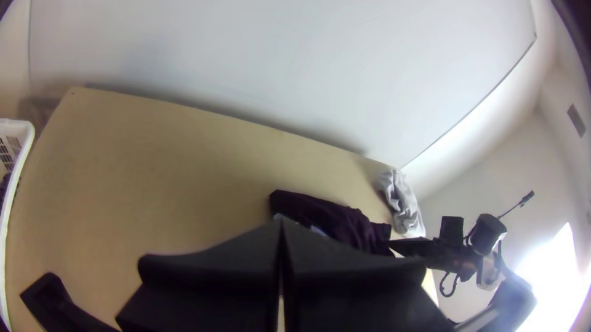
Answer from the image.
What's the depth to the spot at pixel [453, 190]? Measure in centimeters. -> Roughly 129.1 cm from the viewpoint.
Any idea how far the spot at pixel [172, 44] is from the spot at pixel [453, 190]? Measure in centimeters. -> Roughly 194.3 cm.
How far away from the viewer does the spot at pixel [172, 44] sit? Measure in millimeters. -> Around 418 mm.
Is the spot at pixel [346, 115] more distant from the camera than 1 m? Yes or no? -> no
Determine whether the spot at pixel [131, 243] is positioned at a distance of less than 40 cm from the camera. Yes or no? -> yes
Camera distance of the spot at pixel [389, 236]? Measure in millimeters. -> Close to 452 mm.
